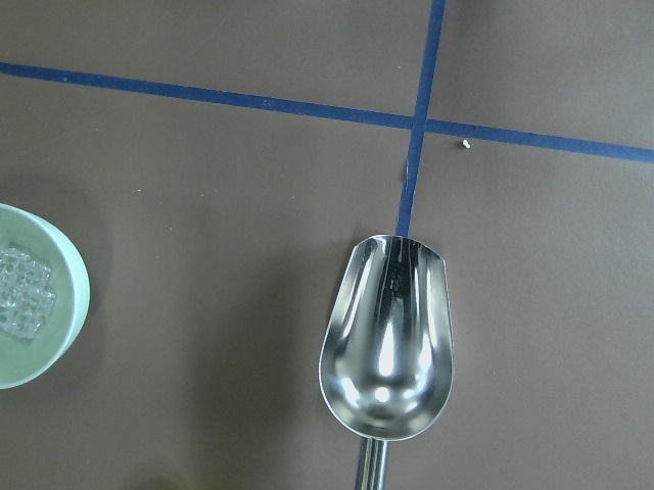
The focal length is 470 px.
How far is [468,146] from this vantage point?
0.365m

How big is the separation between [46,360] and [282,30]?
0.316 metres

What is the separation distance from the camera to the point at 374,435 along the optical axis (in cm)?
35.3

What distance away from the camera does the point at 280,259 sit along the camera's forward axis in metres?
0.378

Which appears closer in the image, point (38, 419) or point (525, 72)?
point (525, 72)

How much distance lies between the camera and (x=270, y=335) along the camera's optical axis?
381mm

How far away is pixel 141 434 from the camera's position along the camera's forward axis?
389 mm

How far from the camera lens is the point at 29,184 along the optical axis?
15.24 inches

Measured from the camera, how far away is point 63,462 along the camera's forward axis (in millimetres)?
393

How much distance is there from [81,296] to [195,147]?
14.9 cm

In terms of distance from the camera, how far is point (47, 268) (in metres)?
0.377

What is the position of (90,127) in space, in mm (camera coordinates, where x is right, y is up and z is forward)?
(-192, 94, 382)

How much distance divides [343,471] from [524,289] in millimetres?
205

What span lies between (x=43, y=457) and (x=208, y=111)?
320 millimetres

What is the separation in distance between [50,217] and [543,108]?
402mm

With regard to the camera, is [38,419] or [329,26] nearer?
[329,26]

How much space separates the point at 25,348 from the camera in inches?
14.42

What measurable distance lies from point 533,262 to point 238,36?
0.291 metres

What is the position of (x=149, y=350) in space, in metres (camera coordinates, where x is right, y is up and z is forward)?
(-0.146, -0.088, 0.386)

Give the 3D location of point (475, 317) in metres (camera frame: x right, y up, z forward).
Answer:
(0.116, -0.059, 0.371)
